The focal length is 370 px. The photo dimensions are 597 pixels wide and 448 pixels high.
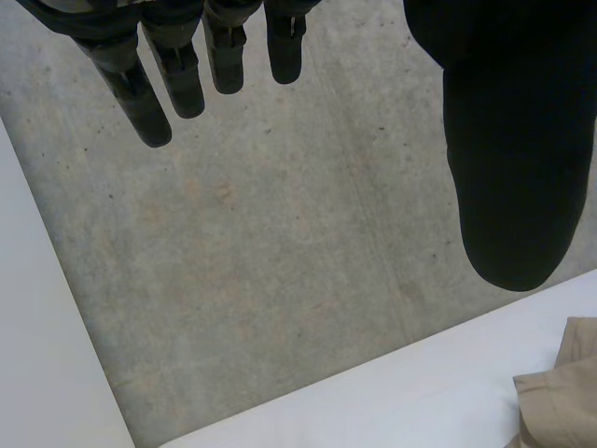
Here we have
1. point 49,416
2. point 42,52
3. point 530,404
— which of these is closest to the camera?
point 530,404

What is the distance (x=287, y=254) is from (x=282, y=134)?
0.740 ft

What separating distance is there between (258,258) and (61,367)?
362mm

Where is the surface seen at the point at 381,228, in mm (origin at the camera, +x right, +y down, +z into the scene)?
(162, 2, 719)

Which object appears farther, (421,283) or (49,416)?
(421,283)

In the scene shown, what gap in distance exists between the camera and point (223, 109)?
0.67 metres

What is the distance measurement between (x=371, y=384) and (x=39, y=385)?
52.9 centimetres

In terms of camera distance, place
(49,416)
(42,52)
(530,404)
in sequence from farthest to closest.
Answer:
(42,52) > (49,416) > (530,404)

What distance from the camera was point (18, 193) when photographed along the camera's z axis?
0.61 metres

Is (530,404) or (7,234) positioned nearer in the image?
(530,404)

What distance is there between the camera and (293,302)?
0.71m

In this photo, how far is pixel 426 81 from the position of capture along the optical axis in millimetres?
714

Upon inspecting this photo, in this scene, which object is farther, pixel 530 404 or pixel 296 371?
pixel 296 371

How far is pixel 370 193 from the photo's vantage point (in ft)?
2.34

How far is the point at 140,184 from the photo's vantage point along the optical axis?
0.66 meters

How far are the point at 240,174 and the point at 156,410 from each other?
47.3 centimetres

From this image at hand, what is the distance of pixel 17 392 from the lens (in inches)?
19.18

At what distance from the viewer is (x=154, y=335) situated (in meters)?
0.68

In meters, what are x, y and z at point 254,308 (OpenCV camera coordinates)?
(-0.086, 0.155, 0.698)

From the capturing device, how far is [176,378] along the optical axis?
0.69 meters

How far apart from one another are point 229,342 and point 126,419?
23.9 centimetres

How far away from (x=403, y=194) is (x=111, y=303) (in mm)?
589

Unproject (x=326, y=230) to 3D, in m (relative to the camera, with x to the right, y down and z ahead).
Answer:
(0.051, 0.006, 0.706)
